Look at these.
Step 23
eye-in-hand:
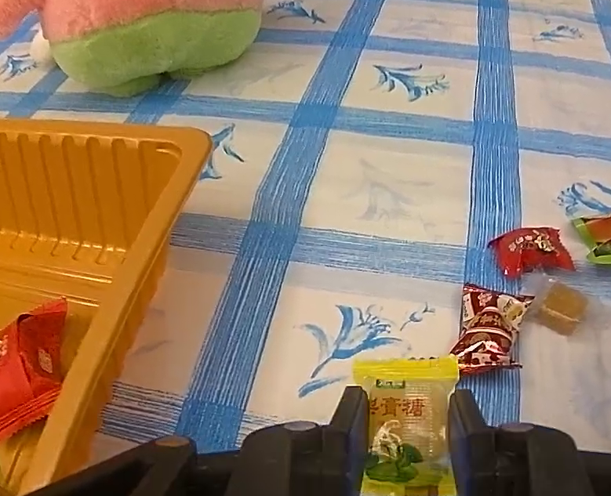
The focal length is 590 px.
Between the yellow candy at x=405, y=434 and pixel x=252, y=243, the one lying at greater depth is pixel x=252, y=243.
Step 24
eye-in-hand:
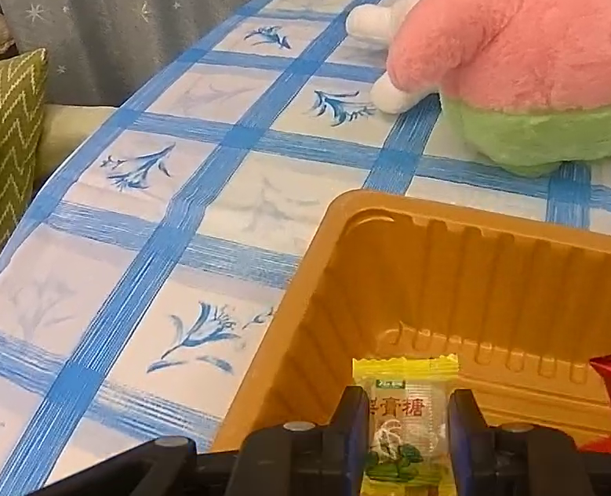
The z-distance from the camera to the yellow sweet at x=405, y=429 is 13.9 centimetres.
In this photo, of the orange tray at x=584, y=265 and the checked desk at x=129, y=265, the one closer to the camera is the orange tray.
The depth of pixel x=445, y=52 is 29.1 centimetres.
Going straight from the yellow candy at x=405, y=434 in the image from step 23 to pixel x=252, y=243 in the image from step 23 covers 18.2 centimetres.
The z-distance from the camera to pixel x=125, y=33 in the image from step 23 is 34.5 centimetres.
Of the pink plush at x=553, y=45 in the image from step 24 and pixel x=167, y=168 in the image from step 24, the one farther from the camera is pixel x=167, y=168 in the image from step 24.
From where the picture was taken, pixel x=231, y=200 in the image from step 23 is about 32.4 centimetres away.
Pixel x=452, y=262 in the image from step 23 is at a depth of 28.4 centimetres.
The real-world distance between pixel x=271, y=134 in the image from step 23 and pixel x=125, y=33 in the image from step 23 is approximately 11.8 centimetres.
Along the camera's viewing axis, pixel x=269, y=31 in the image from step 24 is 55.2 centimetres out.
